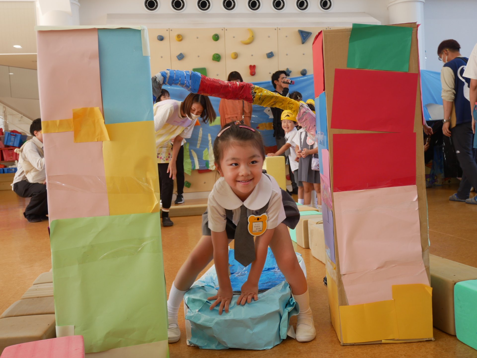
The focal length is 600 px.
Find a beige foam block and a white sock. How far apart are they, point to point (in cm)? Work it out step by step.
Beige foam block: at (317, 241), depth ≈ 301.6 cm
White sock: at (174, 304), depth ≈ 226.7 cm
Offset across the image ≈ 66.4 cm
Depth offset = 301.6 − 226.7 = 74.9 cm
Distance = √(offset across the image² + depth offset²) = √(66.4² + 74.9²) = 100.1 cm
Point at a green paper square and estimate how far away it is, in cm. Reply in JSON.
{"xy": [110, 279], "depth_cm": 185.8}
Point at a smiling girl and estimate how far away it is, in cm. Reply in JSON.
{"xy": [238, 225], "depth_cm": 219.1}
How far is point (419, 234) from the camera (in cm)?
207.4
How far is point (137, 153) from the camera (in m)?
1.851
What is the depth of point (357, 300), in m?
2.064
